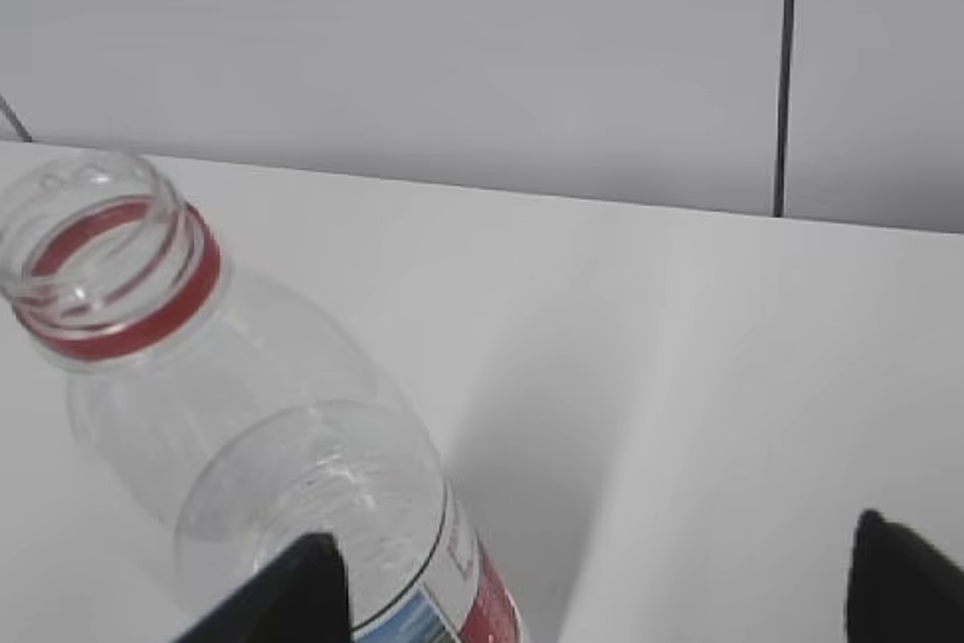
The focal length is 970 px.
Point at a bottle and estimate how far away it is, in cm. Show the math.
Position in the image: (248, 424)
Edges: (158, 530), (387, 378)
Apparent span = √((387 - 158)² + (530 - 378)²) = 275 px
Physical span ≈ 5.3 cm
Distance from the camera = focal length · physical span / apparent span = 970 · 5.3 / 275 = 18.7 cm
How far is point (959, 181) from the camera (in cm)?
42.2
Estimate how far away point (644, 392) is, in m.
0.387
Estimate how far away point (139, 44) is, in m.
0.464
